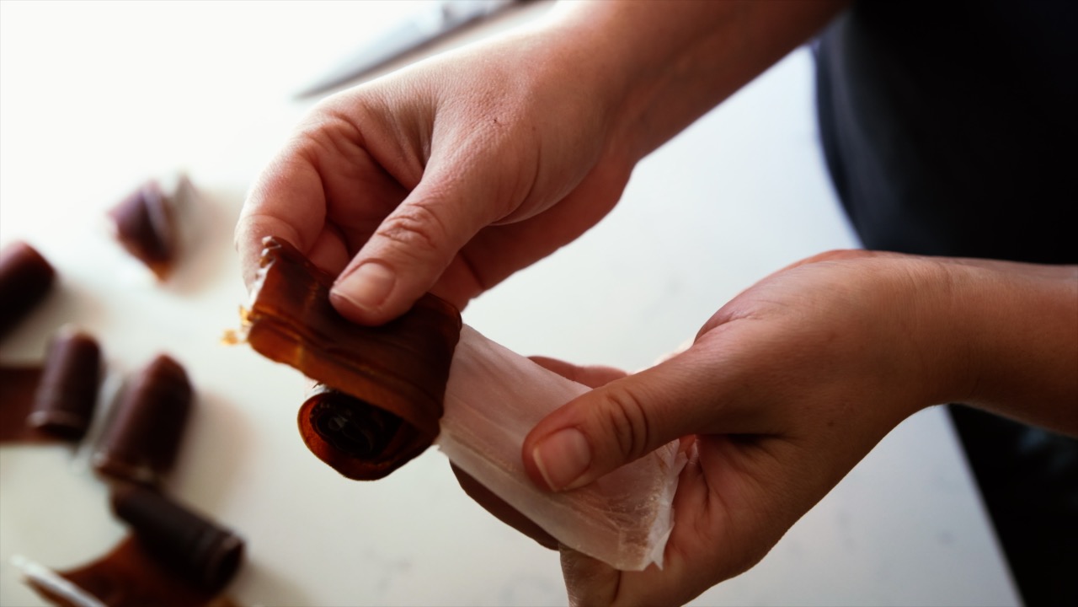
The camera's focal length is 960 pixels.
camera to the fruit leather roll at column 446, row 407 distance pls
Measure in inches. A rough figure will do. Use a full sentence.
The distance between the camera and the fruit leather roll at column 446, row 407 comes out to 10 in.

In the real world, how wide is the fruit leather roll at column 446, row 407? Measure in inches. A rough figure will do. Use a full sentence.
The real width of the fruit leather roll at column 446, row 407 is roughly 2 in.

